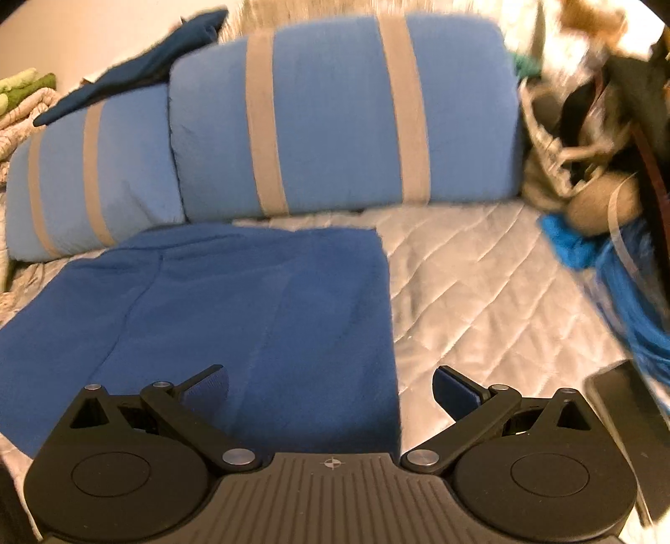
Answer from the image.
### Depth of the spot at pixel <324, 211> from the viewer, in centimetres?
47.5 centimetres

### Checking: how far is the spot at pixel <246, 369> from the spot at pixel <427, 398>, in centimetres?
13.6 centimetres

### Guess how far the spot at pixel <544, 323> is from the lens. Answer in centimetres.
25.5 centimetres

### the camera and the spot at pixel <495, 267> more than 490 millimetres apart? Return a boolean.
False

